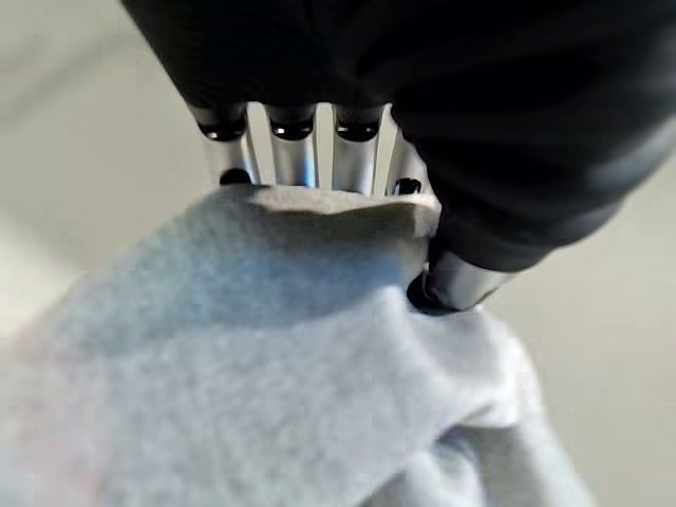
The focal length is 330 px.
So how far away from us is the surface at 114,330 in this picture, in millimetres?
96 millimetres

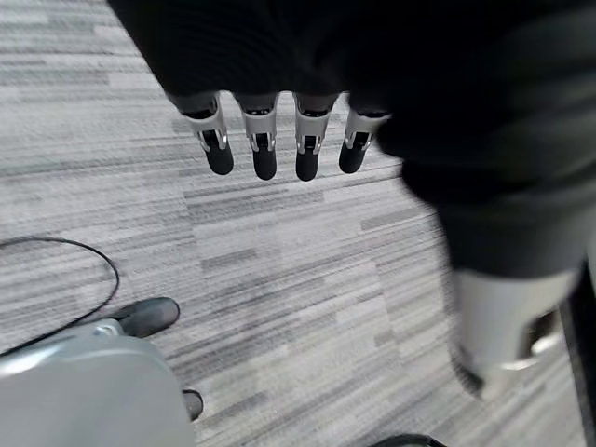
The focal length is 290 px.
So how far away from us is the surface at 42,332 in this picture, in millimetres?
532 millimetres

